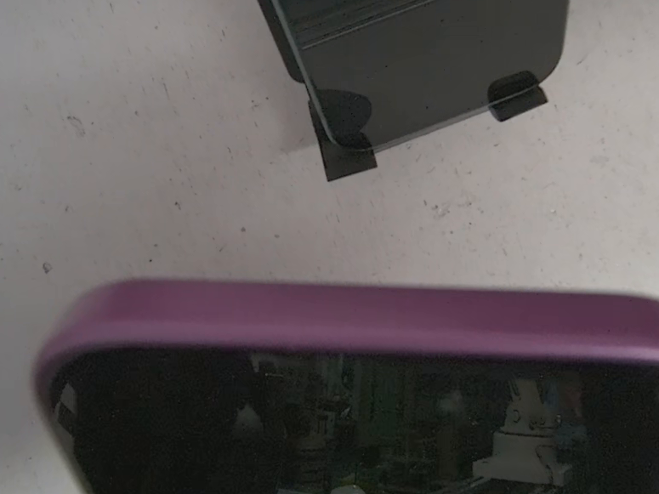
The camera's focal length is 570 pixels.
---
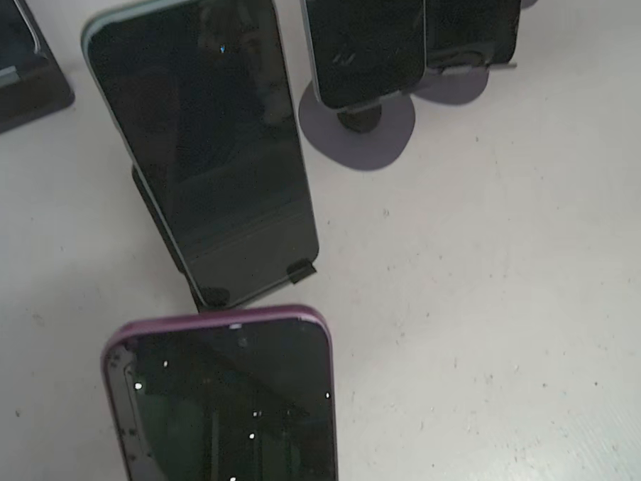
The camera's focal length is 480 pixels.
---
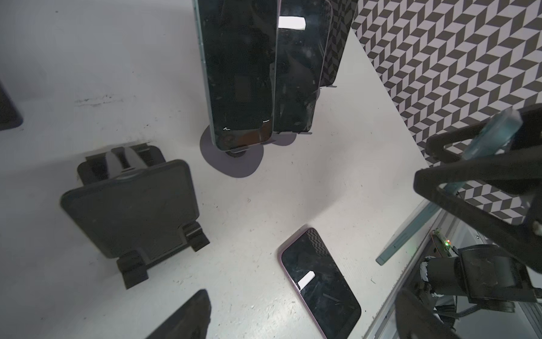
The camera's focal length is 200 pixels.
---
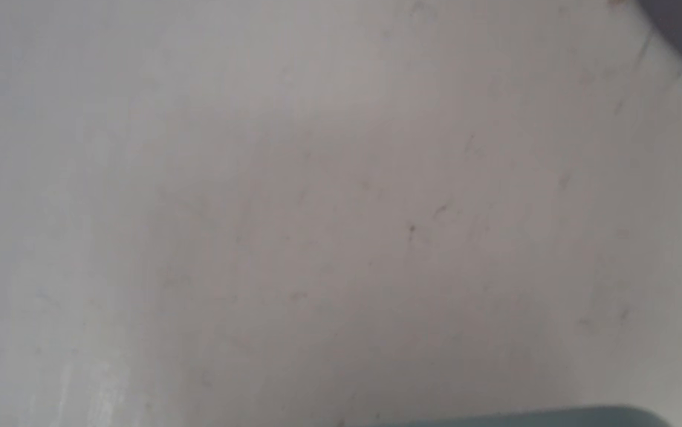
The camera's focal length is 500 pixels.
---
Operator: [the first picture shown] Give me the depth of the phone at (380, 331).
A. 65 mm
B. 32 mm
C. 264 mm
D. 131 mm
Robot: A
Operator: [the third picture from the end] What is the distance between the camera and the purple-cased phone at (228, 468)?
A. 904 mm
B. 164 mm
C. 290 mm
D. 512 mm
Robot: B
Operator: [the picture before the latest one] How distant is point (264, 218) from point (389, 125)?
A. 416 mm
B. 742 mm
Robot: A
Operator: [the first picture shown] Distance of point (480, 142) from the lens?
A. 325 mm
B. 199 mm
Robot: B
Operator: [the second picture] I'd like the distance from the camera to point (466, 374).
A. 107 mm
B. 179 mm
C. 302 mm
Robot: C
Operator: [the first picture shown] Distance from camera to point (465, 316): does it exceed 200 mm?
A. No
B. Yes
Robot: A
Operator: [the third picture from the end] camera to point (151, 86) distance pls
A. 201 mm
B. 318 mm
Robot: A
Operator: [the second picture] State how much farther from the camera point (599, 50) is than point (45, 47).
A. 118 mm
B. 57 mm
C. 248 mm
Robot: A
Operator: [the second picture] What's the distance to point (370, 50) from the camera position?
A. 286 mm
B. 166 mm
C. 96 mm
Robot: A
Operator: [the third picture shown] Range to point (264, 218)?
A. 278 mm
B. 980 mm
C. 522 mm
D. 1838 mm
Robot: A
